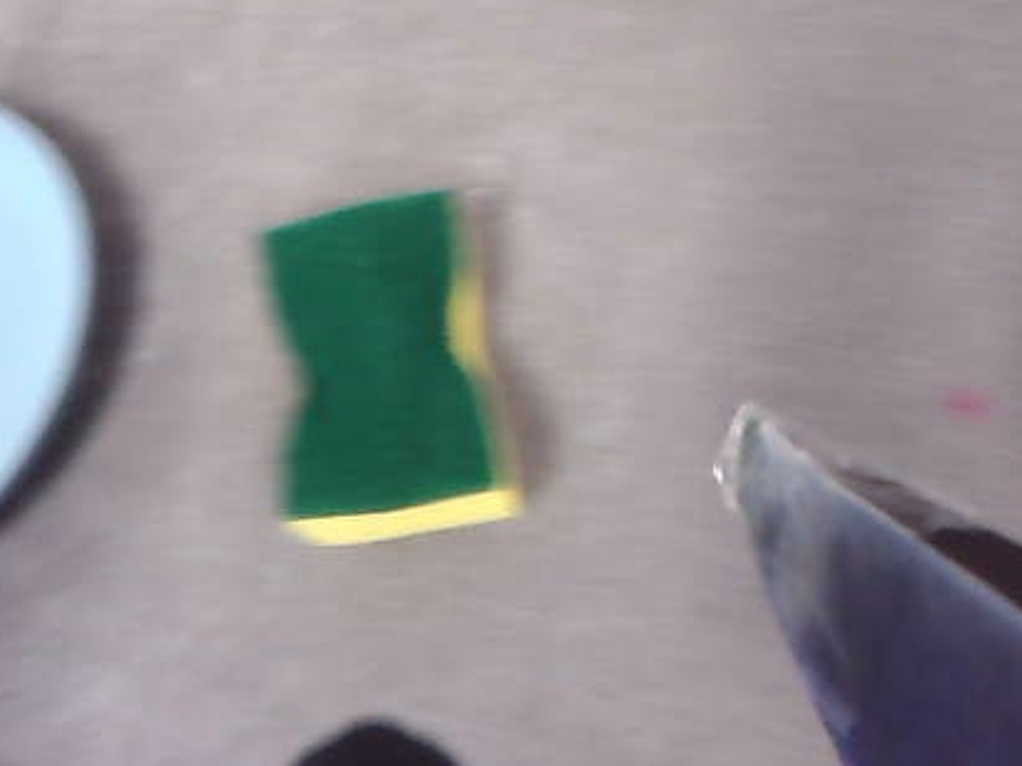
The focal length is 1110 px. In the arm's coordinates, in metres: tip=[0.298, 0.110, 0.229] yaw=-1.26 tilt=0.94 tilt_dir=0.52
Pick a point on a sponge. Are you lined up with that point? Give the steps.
Sponge: pixel (401, 450)
Where the gripper would land if lowered straight down: (555, 700)
Error right in the picture ≈ -0.036 m
Error up in the picture ≈ 0.064 m
Picture right, in the arm's axes = (cos(yaw), sin(yaw)) = (cos(-1.26), sin(-1.26)) = (0.306, -0.952)
Picture up, in the arm's axes = (-sin(yaw), cos(yaw)) = (0.952, 0.306)
Move = error right × picture right + error up × picture up = -0.036 × (0.306, -0.952) + 0.064 × (0.952, 0.306) = (0.050, 0.054) m
New position = tip + move = (0.298, 0.110) + (0.050, 0.054) = (0.348, 0.164) m
Distance to move = √(0.050² + 0.054²) = 0.074 m
Lined up (within 0.02 m)? 0.074 ≥ 0.02, so no
